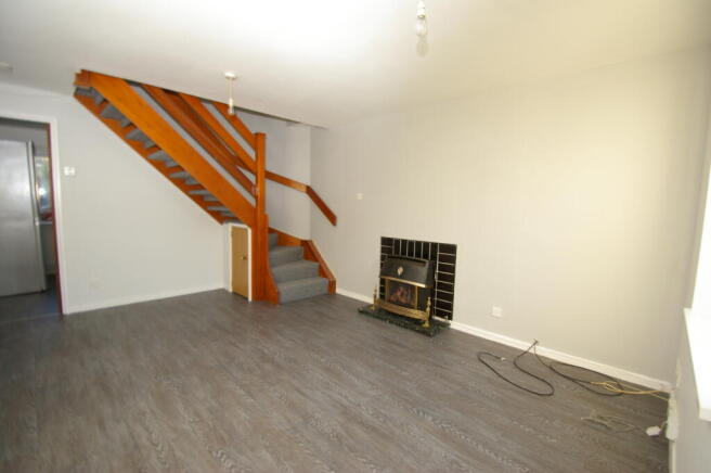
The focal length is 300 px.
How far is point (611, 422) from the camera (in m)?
1.658
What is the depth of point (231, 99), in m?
2.474
